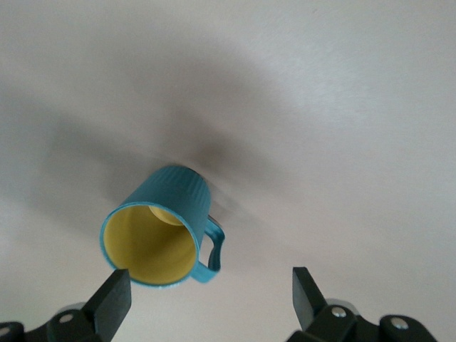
The cup lies ahead of the gripper tips, along the gripper axis, by twelve centimetres.
I need to move sideways to line up with the cup, and the move is seven centimetres left.
